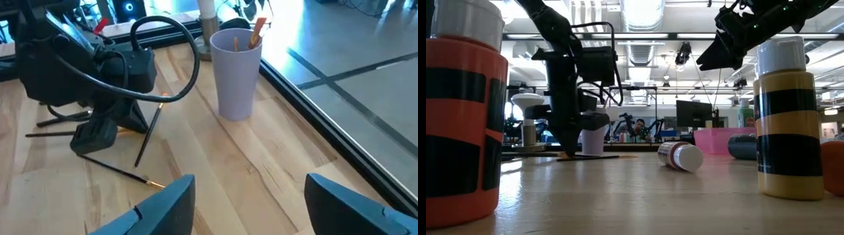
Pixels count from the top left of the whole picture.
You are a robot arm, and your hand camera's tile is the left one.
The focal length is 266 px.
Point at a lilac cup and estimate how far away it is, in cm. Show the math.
Location: (237, 72)
Opposite edges: (235, 28), (235, 120)
Apparent span = 120 − 28 = 92 px
Physical span ≈ 14.3 cm
Depth = focal length × physical span ÷ apparent span = 266 × 14.3 ÷ 92 = 41.3 cm
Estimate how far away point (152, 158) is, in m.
0.395
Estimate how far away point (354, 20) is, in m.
2.813
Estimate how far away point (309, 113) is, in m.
0.447
